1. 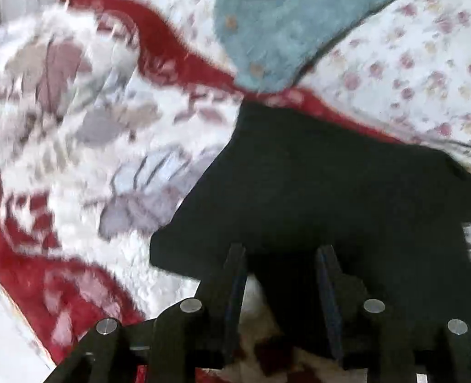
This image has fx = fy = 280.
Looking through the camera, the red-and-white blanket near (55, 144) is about 30.8 cm away.
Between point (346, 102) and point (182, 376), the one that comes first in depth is point (182, 376).
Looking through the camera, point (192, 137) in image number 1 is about 32.5 cm away.
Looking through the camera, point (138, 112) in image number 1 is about 36.6 cm away.
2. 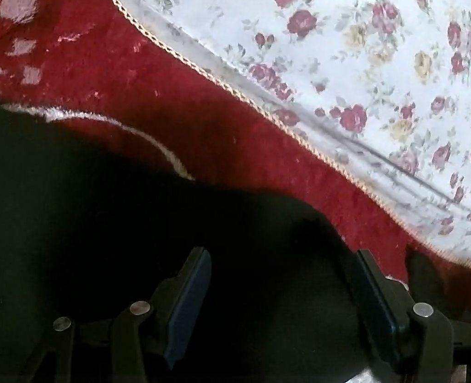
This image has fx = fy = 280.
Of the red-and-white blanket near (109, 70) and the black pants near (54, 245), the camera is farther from the red-and-white blanket.
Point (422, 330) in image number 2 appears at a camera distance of 6.0 cm.
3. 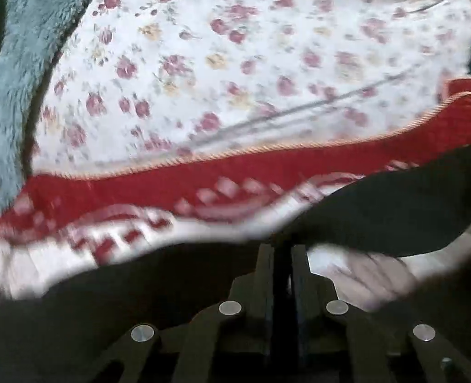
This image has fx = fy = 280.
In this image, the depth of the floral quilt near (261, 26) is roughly 35.6 cm.
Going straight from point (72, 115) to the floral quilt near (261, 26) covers 28.9 cm.
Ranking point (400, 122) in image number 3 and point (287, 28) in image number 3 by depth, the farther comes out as point (400, 122) in image number 3.
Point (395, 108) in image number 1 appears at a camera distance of 40.9 cm.
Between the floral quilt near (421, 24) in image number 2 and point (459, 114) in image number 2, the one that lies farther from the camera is point (459, 114) in image number 2.
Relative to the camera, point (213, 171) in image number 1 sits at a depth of 26.2 cm.
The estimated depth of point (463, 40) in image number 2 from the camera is 17.2 cm.
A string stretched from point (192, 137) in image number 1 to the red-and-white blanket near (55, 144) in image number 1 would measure 18.5 cm.
